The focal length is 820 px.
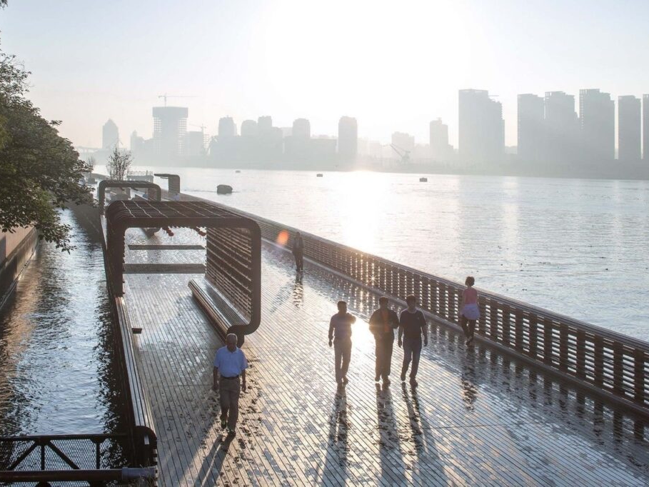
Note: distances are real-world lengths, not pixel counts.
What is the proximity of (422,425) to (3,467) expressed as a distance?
6.22 m

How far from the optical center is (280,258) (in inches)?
1452

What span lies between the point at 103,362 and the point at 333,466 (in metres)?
10.3

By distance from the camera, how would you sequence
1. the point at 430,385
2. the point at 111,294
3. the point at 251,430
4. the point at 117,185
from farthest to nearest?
the point at 117,185, the point at 111,294, the point at 430,385, the point at 251,430

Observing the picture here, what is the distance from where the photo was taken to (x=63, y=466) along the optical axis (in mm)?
12140

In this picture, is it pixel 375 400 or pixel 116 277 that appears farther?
pixel 116 277

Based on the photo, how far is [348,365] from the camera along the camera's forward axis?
15920 mm

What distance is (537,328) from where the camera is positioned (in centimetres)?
1744

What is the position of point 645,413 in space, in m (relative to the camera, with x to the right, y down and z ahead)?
(5.29, 2.79, 13.42)

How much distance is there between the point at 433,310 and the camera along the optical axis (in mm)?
22535

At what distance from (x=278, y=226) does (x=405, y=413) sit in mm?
31314

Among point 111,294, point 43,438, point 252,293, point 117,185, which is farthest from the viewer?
point 117,185

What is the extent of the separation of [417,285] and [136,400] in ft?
45.4

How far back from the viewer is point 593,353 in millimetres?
15207

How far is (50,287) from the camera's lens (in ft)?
105

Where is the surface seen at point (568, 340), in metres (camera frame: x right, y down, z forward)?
(4.83, 1.93, 16.14)

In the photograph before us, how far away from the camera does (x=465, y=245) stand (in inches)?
3037

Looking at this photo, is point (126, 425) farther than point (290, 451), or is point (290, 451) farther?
point (126, 425)

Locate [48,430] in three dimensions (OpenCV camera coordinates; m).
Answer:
(-4.84, 3.29, 14.37)

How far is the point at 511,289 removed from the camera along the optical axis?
4933 cm

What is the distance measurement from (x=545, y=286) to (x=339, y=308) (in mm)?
39187

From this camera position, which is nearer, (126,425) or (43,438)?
(43,438)

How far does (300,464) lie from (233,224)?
26.5ft
